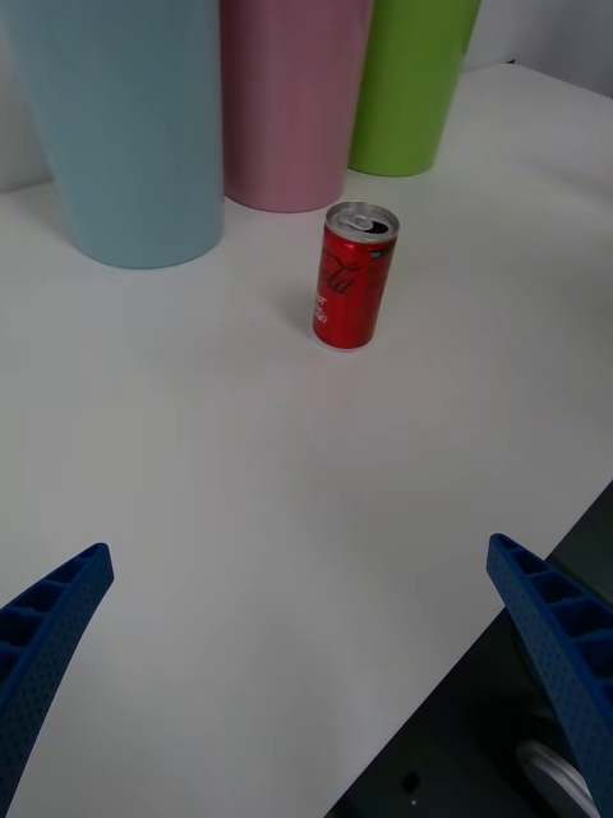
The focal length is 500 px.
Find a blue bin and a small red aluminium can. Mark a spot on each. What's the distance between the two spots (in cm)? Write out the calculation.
Blue bin: pixel (128, 123), depth ~ 37.1 cm
Small red aluminium can: pixel (358, 248), depth ~ 33.8 cm
Difference across the image ~ 19.8 cm
Depth difference = 37.1 - 33.8 = 3.3 cm
Straight-line distance = sqrt(difference across the image**2 + depth difference**2) = sqrt(19.8**2 + 3.3**2) = 20.1 cm
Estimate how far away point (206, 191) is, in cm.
45.2
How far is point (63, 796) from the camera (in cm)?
21.3
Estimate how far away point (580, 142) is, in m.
0.75
